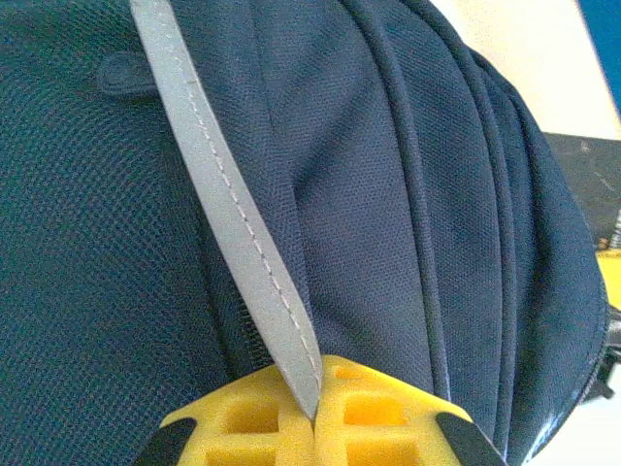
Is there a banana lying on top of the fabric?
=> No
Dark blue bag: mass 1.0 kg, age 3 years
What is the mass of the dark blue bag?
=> 1.0 kg
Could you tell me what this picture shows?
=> A yellow gripper is close up against a dark blue fabric bag, with a grey stitched strip running down to the gripper's fingers.
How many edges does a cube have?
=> Twelve
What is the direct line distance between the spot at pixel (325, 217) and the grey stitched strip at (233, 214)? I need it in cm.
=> 3.6
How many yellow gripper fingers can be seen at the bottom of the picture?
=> Two
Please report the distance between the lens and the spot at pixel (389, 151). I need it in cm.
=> 10.8
